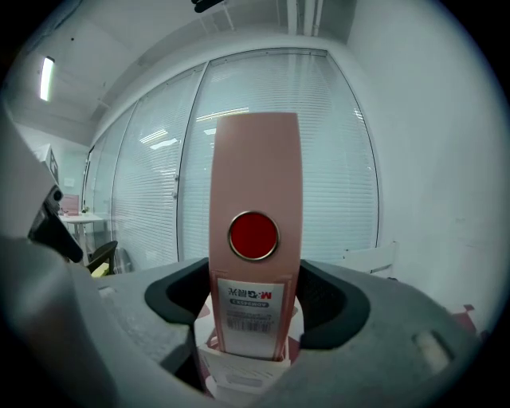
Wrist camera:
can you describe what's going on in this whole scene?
a tall pink box-like object with a red circle stands upright between the dark jaws of a gripper. behind it are large glass panels with horizontal lines and a plain white wall on the right. a white table is off to the left.
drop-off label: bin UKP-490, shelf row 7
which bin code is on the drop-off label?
the bin code is UKP-490.
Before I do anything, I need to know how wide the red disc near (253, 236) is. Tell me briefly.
It measures about 2.8 centimeters.
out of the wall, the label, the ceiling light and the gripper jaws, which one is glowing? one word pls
light
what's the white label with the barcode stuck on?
it's on the lower front of the tall pink box-like object, below the red circle.
